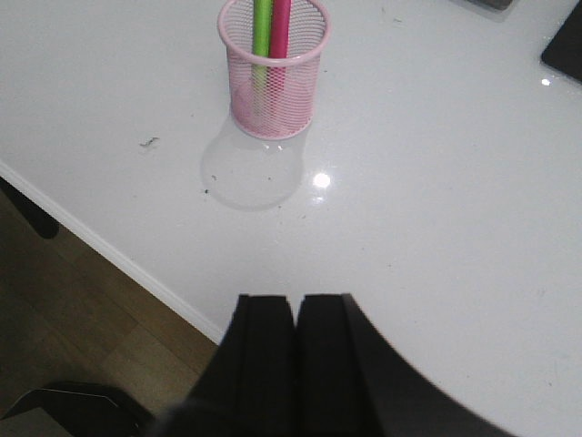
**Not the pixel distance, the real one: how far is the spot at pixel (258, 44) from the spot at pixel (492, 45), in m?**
0.282 m

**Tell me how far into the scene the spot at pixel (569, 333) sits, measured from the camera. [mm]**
348 mm

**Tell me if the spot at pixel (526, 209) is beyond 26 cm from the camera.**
yes

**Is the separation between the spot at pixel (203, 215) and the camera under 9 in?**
no

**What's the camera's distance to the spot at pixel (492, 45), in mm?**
501 mm

